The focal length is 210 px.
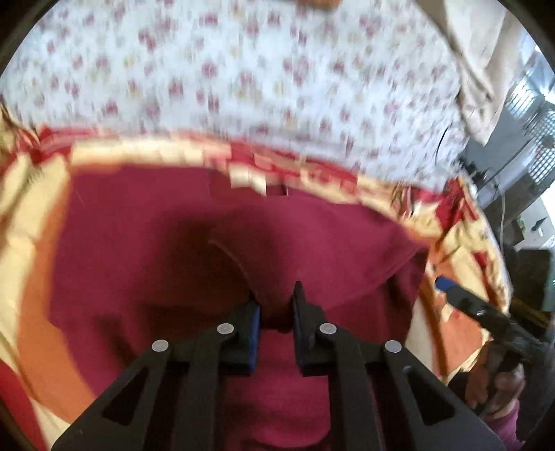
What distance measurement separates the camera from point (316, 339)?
7.4 centimetres

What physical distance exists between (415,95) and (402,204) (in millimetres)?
315

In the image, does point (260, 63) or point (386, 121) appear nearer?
point (260, 63)

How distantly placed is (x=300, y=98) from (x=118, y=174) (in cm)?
30.2

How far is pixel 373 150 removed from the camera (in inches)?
15.98

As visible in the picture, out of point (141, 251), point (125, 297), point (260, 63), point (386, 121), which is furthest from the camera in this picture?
point (386, 121)

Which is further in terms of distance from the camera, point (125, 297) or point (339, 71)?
point (339, 71)

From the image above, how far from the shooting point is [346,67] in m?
0.314

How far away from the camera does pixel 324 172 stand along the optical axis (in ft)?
1.231

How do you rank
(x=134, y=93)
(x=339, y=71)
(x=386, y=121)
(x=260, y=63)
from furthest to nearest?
(x=386, y=121) > (x=339, y=71) > (x=260, y=63) > (x=134, y=93)

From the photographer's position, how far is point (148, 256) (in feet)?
0.503

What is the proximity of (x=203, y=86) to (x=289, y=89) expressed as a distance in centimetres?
14.2

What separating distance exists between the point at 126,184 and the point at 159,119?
15.1cm

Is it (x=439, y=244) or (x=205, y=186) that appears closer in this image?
(x=205, y=186)

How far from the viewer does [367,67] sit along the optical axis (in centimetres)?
32.0

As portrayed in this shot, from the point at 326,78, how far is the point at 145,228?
1.263ft

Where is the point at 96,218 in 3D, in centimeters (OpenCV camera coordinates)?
(-16.8, -1.3, 14.5)

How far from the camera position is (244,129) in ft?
1.037

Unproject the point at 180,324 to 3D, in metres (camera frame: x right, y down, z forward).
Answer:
(-0.068, 0.064, 0.128)

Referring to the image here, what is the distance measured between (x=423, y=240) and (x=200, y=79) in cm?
52.8

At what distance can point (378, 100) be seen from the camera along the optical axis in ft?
1.211

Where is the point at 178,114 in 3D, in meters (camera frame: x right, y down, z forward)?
(-0.154, -0.183, 0.267)

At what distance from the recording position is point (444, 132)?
17.87 inches
